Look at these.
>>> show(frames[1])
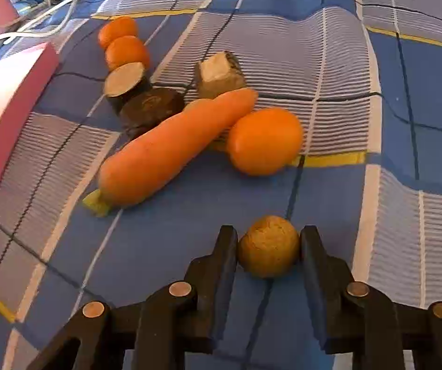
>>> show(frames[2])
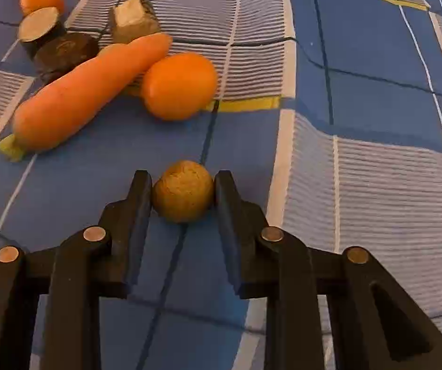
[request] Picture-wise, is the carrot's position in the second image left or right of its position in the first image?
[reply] left
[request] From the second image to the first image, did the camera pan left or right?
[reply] left
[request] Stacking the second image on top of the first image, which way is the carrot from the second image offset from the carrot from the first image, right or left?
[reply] left
